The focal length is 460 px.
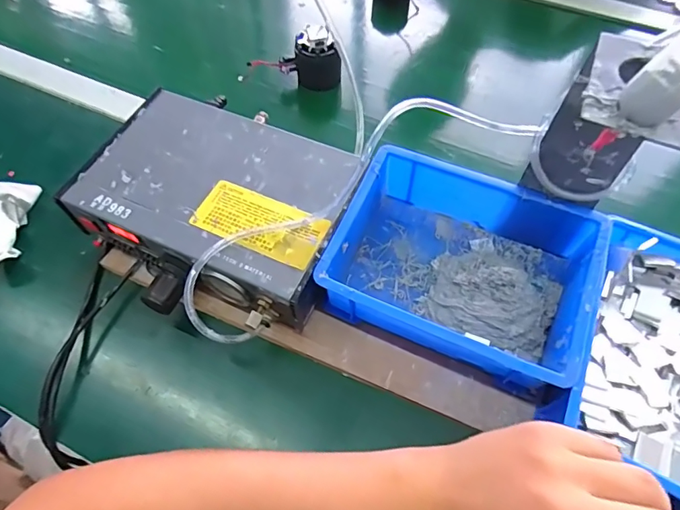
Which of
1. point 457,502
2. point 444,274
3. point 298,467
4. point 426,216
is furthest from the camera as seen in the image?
point 426,216

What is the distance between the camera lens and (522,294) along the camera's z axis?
1.195ft

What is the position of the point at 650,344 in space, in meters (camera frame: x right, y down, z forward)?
(0.232, 0.067, 0.348)

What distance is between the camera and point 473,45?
1101mm

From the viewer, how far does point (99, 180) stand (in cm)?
39.8

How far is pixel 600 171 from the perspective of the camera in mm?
336

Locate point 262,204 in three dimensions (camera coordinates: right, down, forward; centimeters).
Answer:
(-6.5, -4.3, 38.4)

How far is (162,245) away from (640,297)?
1.240ft

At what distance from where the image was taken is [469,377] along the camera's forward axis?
37.3 cm

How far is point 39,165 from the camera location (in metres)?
0.501

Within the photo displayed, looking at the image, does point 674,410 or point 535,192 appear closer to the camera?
point 674,410

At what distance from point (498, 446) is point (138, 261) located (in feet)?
1.098

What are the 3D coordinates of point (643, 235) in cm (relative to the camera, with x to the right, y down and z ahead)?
(24.8, -1.6, 37.9)

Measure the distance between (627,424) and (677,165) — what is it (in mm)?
668

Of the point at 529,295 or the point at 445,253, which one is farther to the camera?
the point at 445,253

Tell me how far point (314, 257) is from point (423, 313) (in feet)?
0.362

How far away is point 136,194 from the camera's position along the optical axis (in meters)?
0.393

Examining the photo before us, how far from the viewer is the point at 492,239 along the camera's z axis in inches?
16.75

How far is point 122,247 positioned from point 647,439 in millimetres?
428

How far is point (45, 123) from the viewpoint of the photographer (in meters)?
0.499

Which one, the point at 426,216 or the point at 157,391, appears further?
the point at 426,216

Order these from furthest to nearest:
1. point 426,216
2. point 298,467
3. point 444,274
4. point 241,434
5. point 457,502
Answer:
point 426,216
point 444,274
point 241,434
point 298,467
point 457,502

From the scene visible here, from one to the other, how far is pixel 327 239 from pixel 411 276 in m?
0.093
